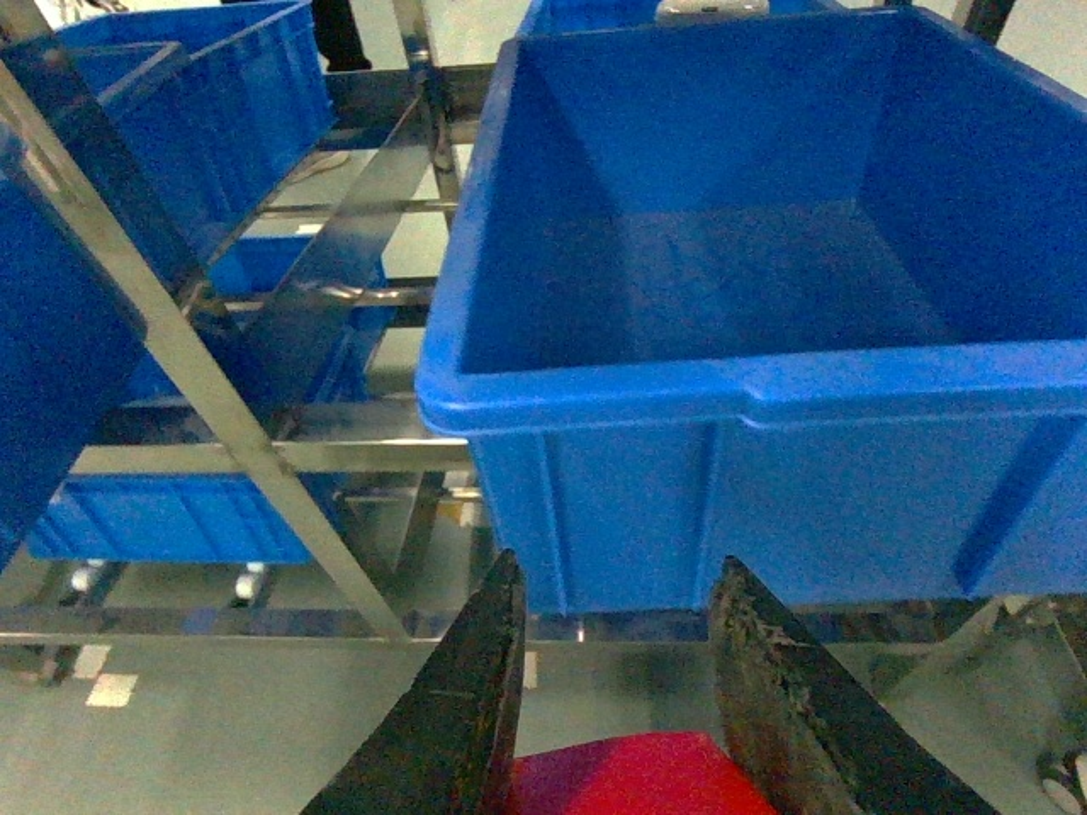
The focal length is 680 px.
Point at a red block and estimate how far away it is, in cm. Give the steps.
Location: (634, 776)
Endpoints: (515, 773), (741, 773)
Apparent size = 741 - 515 = 226 px
True size ≈ 2.9 cm
Distance = focal length × true size / apparent size = 680 × 2.9 / 226 = 8.7 cm
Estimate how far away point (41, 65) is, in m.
0.311
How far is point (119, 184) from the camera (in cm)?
35.3
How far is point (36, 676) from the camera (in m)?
1.053
